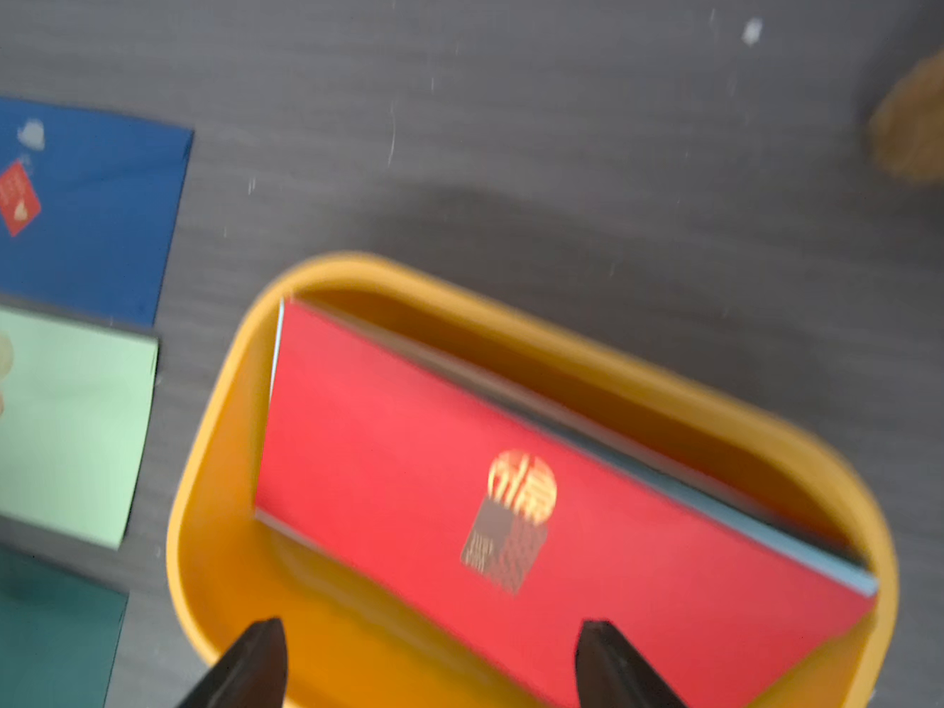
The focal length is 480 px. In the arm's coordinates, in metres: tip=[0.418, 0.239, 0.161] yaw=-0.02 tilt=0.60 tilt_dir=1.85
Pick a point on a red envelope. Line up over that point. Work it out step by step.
Red envelope: pixel (394, 474)
Spot straight below the gripper: (493, 540)
Gap right in the picture ≈ -0.038 m
Gap up in the picture ≈ 0.021 m
Picture right, in the arm's axes = (cos(yaw), sin(yaw)) = (cos(-0.02), sin(-0.02)) = (1.000, -0.020)
Picture up, in the arm's axes = (-sin(yaw), cos(yaw)) = (0.020, 1.000)
Move = gap right × picture right + gap up × picture up = -0.038 × (1.000, -0.020) + 0.021 × (0.020, 1.000) = (-0.038, 0.022) m
New position = tip + move = (0.418, 0.239) + (-0.038, 0.022) = (0.380, 0.261) m
Distance to move = √((-0.038)² + 0.022²) = 0.044 m
Lined up before moving (within 0.02 m)? 0.044 ≥ 0.02, so no
